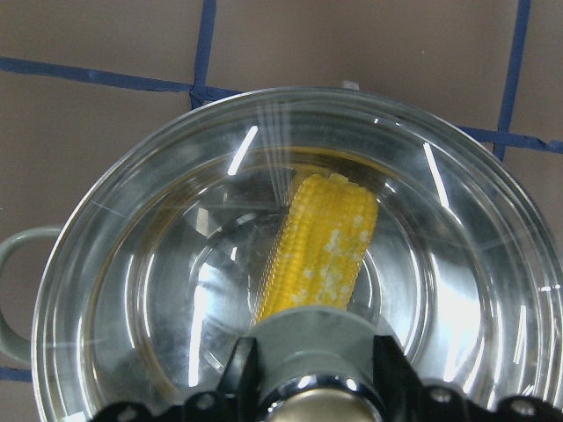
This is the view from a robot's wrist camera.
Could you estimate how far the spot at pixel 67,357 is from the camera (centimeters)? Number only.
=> 18.7
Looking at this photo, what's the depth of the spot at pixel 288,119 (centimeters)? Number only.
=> 19.3
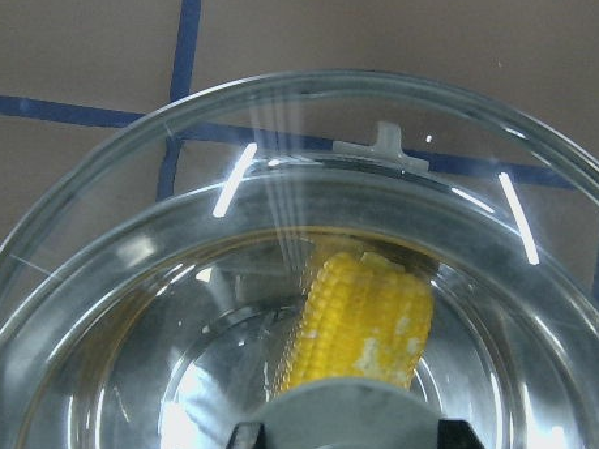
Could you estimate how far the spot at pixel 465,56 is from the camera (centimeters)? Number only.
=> 32.4
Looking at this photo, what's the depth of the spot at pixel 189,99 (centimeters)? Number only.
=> 18.9
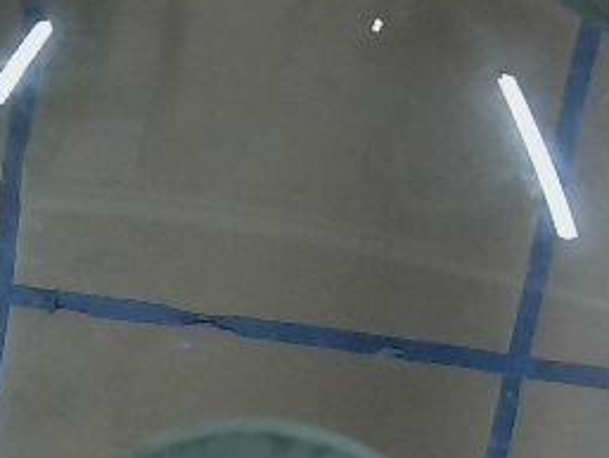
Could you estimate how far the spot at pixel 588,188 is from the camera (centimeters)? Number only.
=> 50.2
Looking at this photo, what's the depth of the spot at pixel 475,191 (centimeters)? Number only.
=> 49.6
